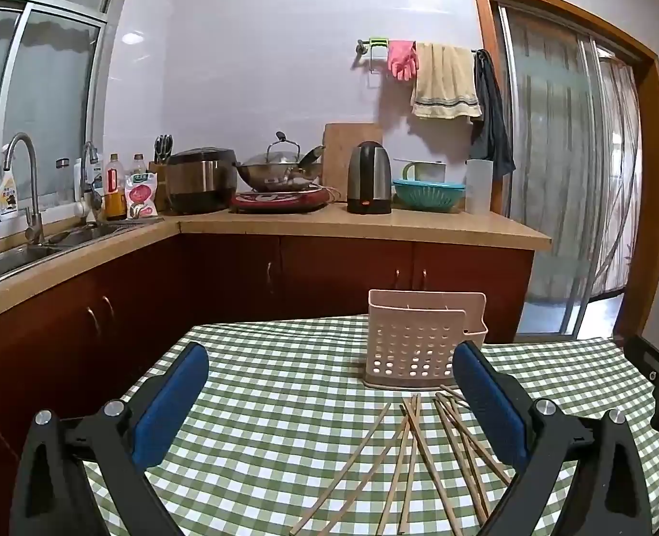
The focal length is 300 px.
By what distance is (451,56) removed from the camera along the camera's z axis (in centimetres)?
94.2

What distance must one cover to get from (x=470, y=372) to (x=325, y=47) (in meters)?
1.48

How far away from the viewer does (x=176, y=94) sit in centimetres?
128.9

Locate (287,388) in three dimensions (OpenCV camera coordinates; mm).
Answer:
(-67, 192, 442)

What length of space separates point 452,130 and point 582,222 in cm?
103.9

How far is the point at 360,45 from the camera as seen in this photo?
1038 millimetres

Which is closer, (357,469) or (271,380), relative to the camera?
(357,469)

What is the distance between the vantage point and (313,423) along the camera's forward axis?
1.219 ft

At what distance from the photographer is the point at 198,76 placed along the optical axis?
4.071 ft

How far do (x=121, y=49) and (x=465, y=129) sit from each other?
1726 mm

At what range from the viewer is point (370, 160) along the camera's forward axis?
852 millimetres

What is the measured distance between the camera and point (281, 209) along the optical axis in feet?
3.01

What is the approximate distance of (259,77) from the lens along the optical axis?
1.20 metres

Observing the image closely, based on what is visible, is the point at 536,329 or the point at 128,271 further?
the point at 536,329

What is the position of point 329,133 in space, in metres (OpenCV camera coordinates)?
(0.002, -0.592, 1.216)

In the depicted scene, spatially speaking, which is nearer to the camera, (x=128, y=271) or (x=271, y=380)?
(x=271, y=380)

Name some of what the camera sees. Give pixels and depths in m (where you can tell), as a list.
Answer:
- scattered pale wooden chopsticks (412, 463): 0.294 m
- steel sink (5, 267)

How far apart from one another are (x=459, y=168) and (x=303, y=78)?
0.83m
